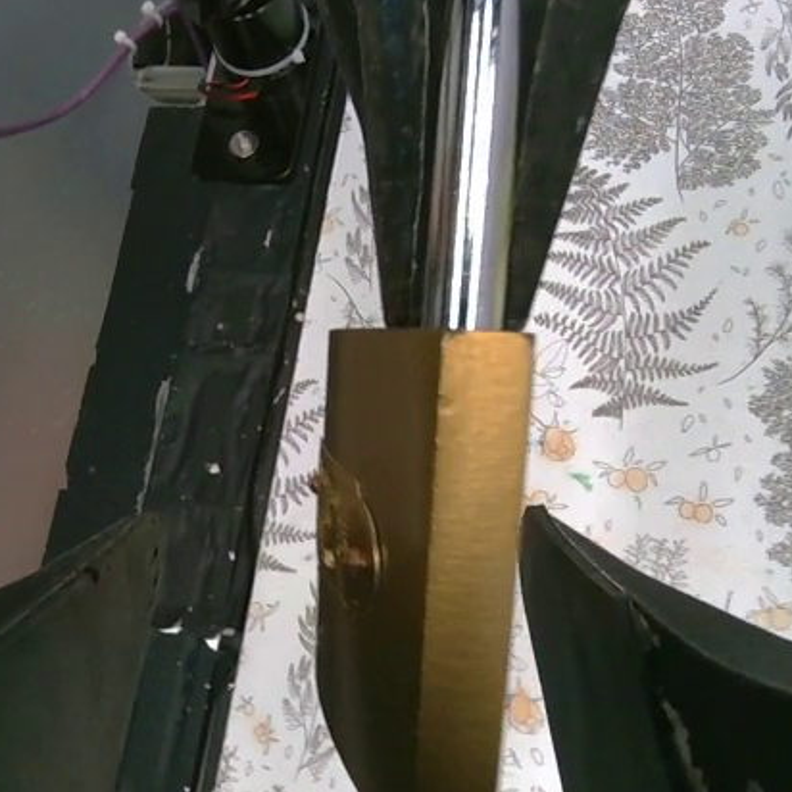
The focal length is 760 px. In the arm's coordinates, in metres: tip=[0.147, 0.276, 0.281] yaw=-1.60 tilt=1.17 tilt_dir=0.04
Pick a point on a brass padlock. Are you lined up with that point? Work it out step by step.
Brass padlock: pixel (420, 481)
Spot straight below the gripper: (428, 610)
Offset right in the image ≈ 0.021 m
Offset up in the image ≈ -0.008 m, after correcting for the viewing angle (in raw pixels, the point is above the landing spot)
Image right, in the arm's axes = (cos(yaw), sin(yaw)) = (cos(-1.60), sin(-1.60)) = (-0.029, -1.000)
Image up, in the arm's axes = (-sin(yaw), cos(yaw)) = (1.000, -0.029)
Move = offset right × image right + offset up × image up = 0.021 × (-0.029, -1.000) + (-0.008) × (1.000, -0.029) = (-0.009, -0.021) m
New position = tip + move = (0.147, 0.276) + (-0.009, -0.021) = (0.138, 0.255) m
Length of the move = √((-0.009)² + (-0.021)²) = 0.023 m
Lined up (within 0.02 m)? 0.023 ≥ 0.02, so no
